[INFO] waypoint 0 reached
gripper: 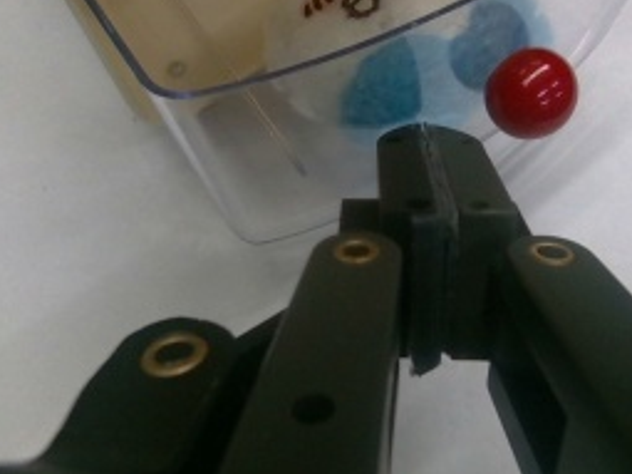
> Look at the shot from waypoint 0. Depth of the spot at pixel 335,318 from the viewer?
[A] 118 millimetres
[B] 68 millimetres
B
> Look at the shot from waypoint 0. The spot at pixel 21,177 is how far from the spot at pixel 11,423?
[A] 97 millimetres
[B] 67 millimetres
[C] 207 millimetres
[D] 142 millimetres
B
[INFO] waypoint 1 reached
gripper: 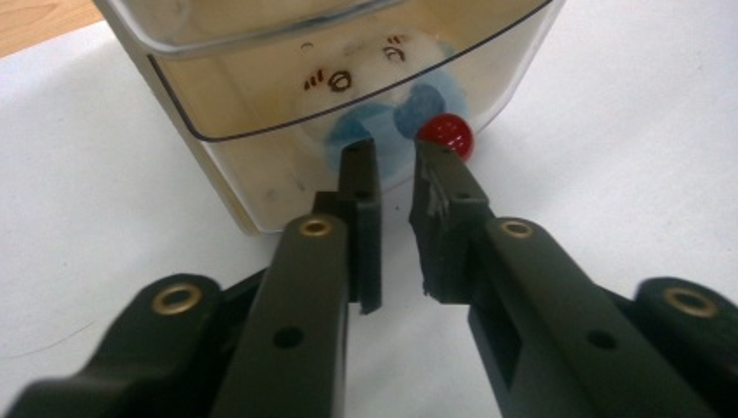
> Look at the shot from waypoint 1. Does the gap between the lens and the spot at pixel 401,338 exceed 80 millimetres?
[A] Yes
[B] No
A
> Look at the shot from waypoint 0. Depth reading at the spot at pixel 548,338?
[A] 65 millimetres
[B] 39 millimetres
A
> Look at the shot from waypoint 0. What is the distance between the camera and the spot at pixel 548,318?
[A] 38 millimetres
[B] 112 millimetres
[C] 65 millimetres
C
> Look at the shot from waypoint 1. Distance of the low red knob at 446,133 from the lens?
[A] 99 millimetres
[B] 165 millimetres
A
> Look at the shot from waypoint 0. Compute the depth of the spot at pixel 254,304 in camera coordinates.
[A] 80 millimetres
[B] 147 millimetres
B
